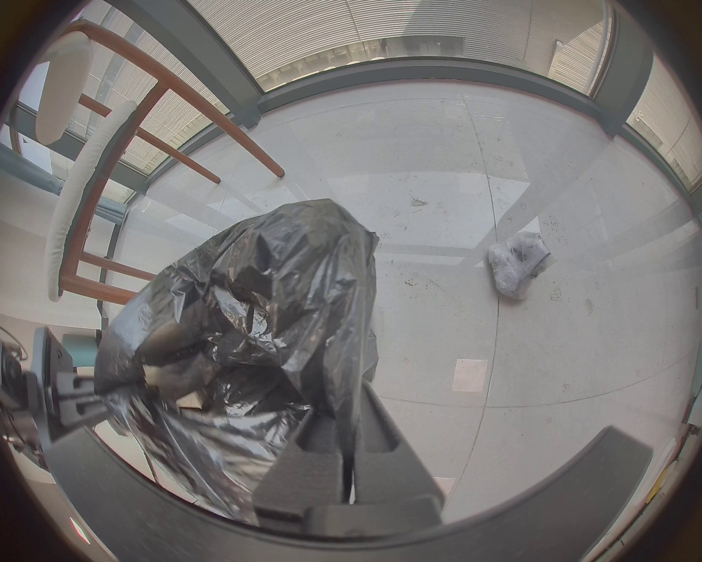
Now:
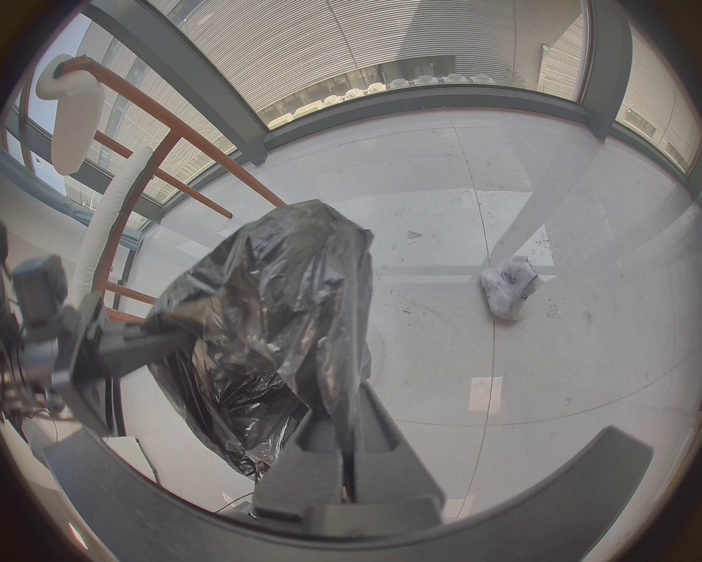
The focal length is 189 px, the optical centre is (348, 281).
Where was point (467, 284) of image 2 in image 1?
[473, 258]
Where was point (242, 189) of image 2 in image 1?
[232, 154]
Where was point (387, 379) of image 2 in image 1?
[384, 356]
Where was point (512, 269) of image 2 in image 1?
[522, 245]
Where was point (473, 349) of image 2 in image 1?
[476, 327]
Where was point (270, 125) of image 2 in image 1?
[265, 87]
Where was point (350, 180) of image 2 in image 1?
[350, 143]
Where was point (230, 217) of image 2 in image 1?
[218, 183]
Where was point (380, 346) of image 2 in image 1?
[378, 320]
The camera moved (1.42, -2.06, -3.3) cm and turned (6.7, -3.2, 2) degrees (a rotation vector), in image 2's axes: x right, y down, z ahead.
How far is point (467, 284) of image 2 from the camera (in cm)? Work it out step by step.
Same point in image 1: (473, 258)
Lens distortion: too large to triangulate
Depth: about 33.6 cm
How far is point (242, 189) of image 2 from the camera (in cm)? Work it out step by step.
Same point in image 1: (232, 154)
Lens distortion: too large to triangulate
Depth: about 71.9 cm
